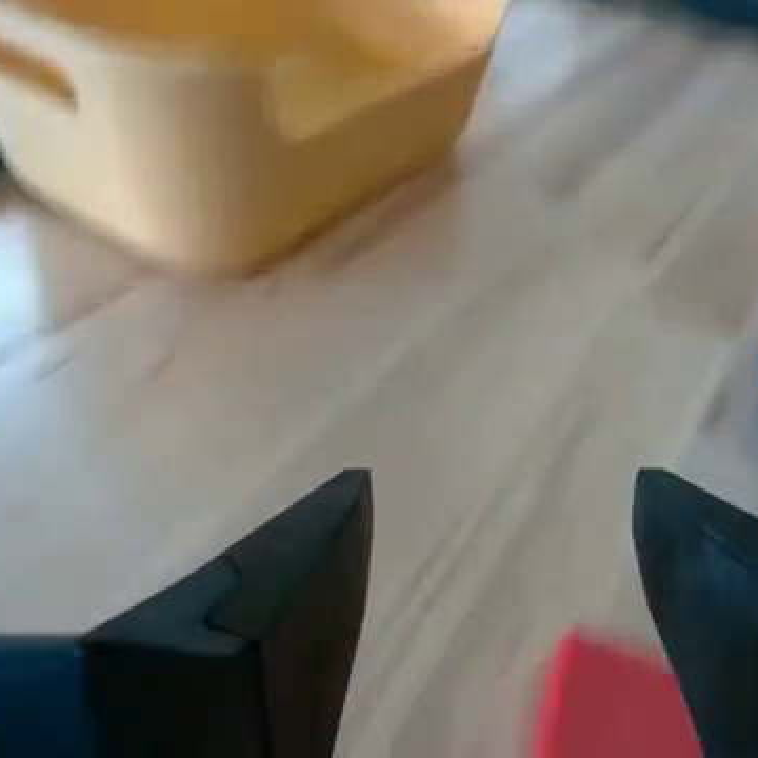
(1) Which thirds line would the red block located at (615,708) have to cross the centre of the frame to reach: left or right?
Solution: left
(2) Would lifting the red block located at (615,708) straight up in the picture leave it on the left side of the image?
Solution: no
